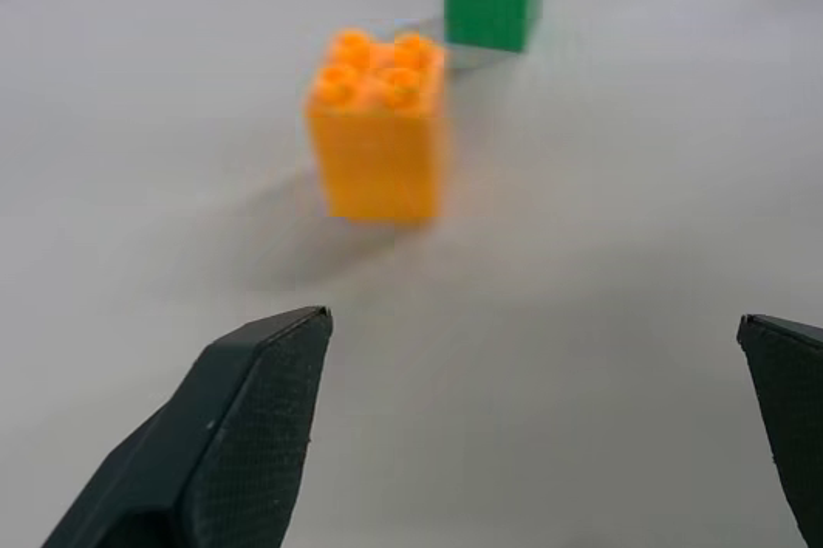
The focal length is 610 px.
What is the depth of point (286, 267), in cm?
16.9
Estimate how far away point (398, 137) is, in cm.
16.1
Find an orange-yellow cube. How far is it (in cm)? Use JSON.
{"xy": [378, 93], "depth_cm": 16.1}
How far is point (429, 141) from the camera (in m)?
0.162
